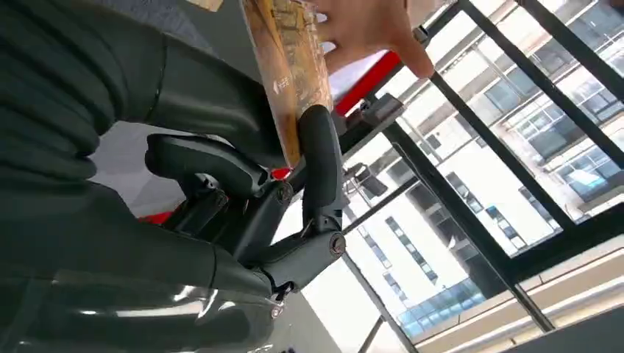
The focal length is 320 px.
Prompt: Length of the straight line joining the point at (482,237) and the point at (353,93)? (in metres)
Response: 2.238 metres.

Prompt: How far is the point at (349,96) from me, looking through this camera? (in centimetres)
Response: 104.2 centimetres.

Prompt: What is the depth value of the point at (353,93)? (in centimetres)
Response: 103.7 centimetres.

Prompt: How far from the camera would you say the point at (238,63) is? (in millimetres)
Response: 1075 millimetres.

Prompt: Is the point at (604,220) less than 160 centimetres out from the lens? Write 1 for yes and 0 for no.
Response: 0

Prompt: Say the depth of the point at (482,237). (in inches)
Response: 105.5 inches.

